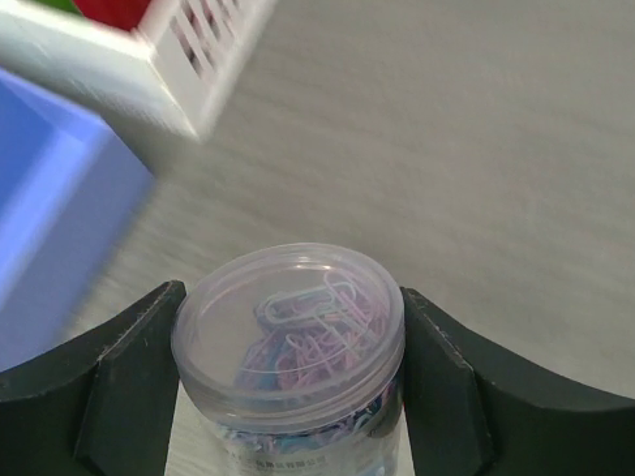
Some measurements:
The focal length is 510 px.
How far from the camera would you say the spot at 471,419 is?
3.3 inches
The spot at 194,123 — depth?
11.6 inches
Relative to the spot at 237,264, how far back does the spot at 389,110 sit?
6.3 inches
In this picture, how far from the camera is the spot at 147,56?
9.1 inches
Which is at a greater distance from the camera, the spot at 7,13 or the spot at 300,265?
the spot at 7,13
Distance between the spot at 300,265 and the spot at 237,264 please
0.7 inches
